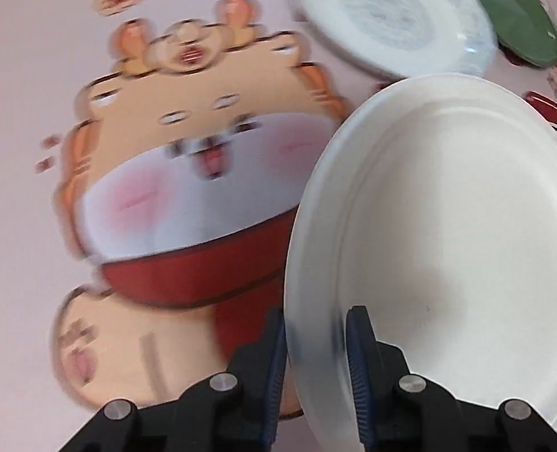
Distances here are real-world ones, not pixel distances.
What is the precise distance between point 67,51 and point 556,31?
50.6 centimetres

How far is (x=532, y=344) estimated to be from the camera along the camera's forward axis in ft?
0.511

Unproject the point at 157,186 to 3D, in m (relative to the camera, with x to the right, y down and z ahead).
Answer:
(-0.069, -0.022, 0.189)

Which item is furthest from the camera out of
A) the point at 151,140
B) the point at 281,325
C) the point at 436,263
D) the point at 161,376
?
the point at 151,140

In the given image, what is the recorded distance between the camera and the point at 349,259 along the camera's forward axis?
0.136 m

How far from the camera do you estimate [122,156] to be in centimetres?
18.9

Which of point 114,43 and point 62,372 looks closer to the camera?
point 62,372

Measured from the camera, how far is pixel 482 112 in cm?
15.6

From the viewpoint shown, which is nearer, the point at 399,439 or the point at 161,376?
the point at 399,439

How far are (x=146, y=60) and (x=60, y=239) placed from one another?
0.125 meters

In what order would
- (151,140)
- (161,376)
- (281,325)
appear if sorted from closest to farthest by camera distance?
(281,325)
(161,376)
(151,140)

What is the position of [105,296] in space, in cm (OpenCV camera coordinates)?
(-9.7, 3.8, 17.4)

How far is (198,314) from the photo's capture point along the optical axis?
7.16 inches

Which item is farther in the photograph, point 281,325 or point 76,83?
point 76,83

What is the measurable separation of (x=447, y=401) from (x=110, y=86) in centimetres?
23.5

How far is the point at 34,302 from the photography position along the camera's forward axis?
16.5cm

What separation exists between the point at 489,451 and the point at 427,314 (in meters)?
0.088

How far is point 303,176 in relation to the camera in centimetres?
20.5

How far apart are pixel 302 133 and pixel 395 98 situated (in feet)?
0.264

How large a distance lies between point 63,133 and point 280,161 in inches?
5.53

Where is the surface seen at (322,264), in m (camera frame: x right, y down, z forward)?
(0.016, 0.014, 0.125)

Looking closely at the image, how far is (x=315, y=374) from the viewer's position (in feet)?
0.370

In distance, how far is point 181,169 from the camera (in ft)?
0.634
